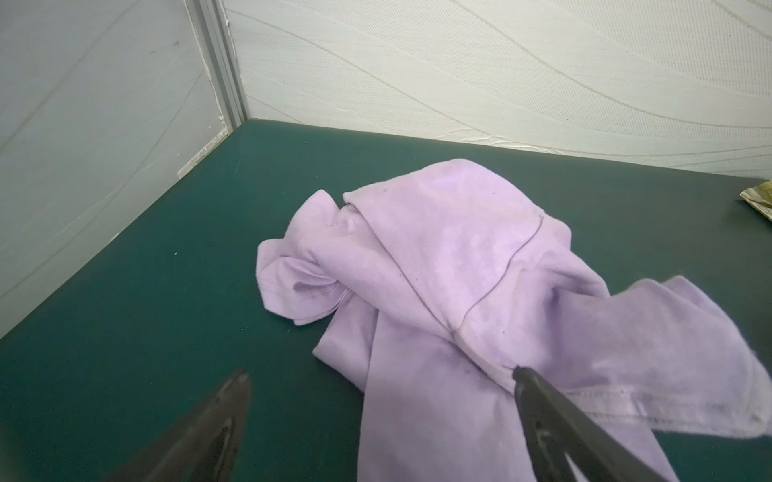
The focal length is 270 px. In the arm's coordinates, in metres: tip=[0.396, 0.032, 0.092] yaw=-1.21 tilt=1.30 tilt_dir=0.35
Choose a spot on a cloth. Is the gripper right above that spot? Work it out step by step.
Cloth: at (438, 271)
Where the gripper would land: (374, 442)
Error right in the picture ~ 0.036 m
Error up in the picture ~ 0.071 m
Picture right, in the arm's axes = (cos(yaw), sin(yaw)) = (cos(-1.21), sin(-1.21)) = (0.353, -0.936)
Picture up, in the arm's axes = (-sin(yaw), cos(yaw)) = (0.936, 0.353)
Move = error right * picture right + error up * picture up = 0.036 * (0.353, -0.936) + 0.071 * (0.936, 0.353) = (0.079, -0.009) m
Goal = tip + move = (0.396, 0.032) + (0.079, -0.009) = (0.475, 0.023) m
Distance to move = sqrt(0.079**2 + (-0.009)**2) = 0.080 m
Lined up (within 0.02 m)? 0.080 >= 0.02, so no
